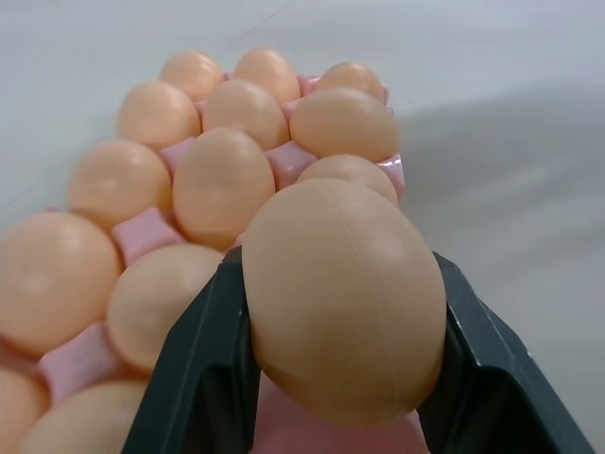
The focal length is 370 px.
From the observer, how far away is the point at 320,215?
0.067m

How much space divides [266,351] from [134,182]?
0.094m

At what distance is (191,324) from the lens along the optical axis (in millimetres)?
62

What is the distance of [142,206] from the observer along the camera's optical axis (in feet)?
0.434

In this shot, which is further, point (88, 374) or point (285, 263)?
point (88, 374)

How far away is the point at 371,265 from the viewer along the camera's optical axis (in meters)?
0.062

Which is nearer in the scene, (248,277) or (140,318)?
(248,277)

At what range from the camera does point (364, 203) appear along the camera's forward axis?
0.231 ft

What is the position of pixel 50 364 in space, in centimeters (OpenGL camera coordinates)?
(-6.8, -3.7, -10.0)

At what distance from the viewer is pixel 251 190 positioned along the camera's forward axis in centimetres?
12.4

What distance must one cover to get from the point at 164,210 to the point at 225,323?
3.41 inches

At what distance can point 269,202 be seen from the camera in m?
0.075

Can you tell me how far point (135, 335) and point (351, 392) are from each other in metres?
0.059

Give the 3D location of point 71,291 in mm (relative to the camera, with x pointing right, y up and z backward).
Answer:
(-66, -18, -105)

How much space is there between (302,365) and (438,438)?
2.7cm

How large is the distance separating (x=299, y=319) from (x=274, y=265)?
0.010 m

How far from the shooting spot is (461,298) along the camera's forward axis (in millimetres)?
67

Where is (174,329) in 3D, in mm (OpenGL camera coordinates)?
(-21, -17, -62)

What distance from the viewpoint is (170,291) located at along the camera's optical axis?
9.6cm

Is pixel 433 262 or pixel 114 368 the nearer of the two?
pixel 433 262

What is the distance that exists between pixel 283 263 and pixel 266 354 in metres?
0.016
